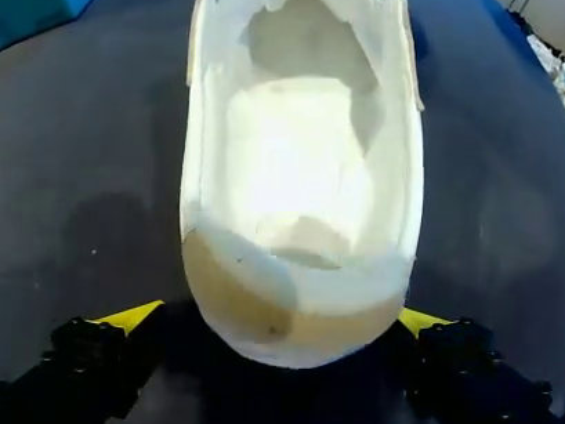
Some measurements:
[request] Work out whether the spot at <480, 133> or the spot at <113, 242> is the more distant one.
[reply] spot at <480, 133>
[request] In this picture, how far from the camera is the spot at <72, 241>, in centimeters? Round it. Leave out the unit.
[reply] 17
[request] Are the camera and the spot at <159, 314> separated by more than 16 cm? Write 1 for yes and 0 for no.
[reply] 0
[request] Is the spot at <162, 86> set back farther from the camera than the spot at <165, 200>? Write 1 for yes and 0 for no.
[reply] 1
